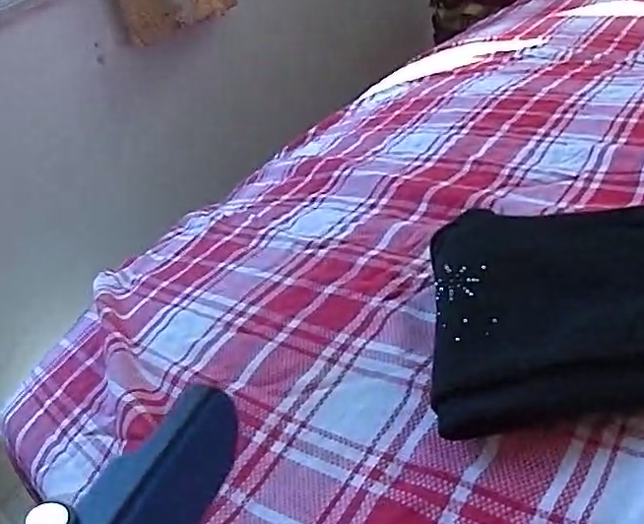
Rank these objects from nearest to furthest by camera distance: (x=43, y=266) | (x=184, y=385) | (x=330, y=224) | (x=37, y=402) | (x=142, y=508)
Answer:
(x=142, y=508) → (x=184, y=385) → (x=37, y=402) → (x=330, y=224) → (x=43, y=266)

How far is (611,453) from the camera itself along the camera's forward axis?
9.98 inches

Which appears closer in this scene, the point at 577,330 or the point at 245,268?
the point at 577,330

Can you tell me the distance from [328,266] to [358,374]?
0.404 feet

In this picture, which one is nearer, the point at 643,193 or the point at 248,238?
the point at 643,193

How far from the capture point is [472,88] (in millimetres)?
704

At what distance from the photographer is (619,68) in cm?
65.4

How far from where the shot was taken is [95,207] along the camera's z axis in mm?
1346

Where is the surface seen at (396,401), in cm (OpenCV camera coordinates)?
(4.0, 7.9, 33.4)

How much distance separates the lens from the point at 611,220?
0.357 metres

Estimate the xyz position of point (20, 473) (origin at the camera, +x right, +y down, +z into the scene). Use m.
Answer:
(-0.252, 0.167, 0.422)

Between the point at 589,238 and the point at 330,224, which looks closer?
the point at 589,238

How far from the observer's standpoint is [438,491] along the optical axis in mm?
274

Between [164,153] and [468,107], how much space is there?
0.980 meters

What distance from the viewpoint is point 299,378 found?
14.63 inches

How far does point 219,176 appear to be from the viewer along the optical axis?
1575mm

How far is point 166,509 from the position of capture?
3.59 inches

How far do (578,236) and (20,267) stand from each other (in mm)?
1224

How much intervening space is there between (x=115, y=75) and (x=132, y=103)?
0.081m

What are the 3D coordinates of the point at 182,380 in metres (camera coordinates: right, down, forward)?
(-0.097, 0.080, 0.400)

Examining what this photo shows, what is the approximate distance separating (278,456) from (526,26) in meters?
0.864

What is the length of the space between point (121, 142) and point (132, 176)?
8.7 cm

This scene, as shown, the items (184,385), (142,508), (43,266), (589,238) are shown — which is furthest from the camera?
(43,266)
